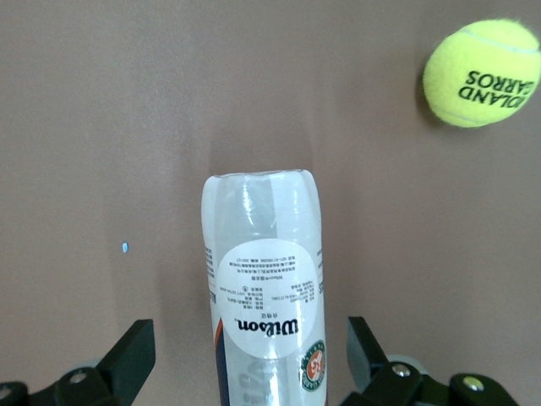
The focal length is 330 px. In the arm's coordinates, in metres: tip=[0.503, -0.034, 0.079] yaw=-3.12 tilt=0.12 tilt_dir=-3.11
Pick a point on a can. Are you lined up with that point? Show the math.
Can: pixel (266, 295)
Spot straight below the gripper: (249, 309)
Error right in the picture ≈ 0.009 m
Error up in the picture ≈ 0.008 m
Picture right, in the arm's axes = (cos(yaw), sin(yaw)) = (cos(-3.12), sin(-3.12)) = (-1.000, -0.022)
Picture up, in the arm's axes = (-sin(yaw), cos(yaw)) = (0.022, -1.000)
Move = error right × picture right + error up × picture up = 0.009 × (-1.000, -0.022) + 0.008 × (0.022, -1.000) = (-0.009, -0.008) m
Target = tip + move = (0.503, -0.034) + (-0.009, -0.008) = (0.494, -0.042) m
Length of the move = √((-0.009)² + (-0.008)²) = 0.012 m
Lined up (within 0.02 m)? 0.012 < 0.02, so yes
